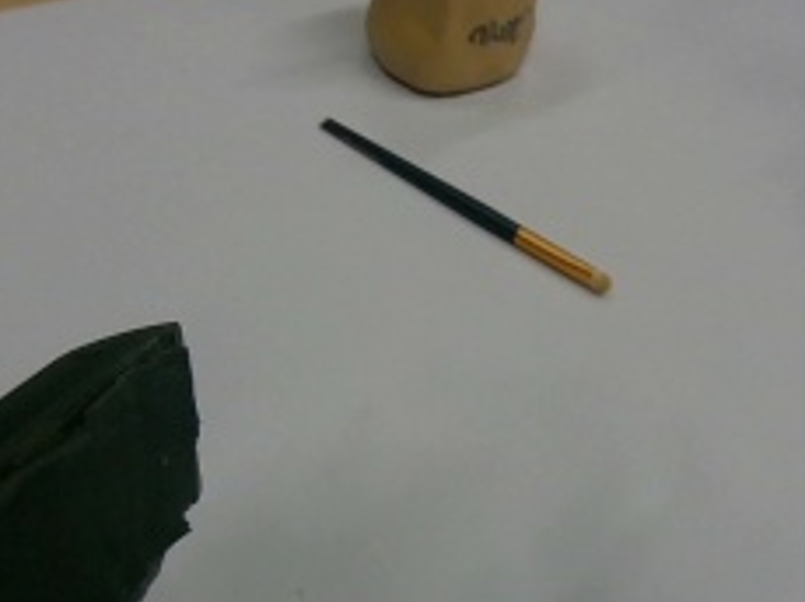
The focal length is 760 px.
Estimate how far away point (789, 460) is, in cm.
25.9
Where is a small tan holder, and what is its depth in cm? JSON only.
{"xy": [449, 22], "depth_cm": 34.6}
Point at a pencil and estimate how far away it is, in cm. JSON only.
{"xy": [460, 201], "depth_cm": 31.5}
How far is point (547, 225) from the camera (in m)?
0.323
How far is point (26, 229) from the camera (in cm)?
27.2
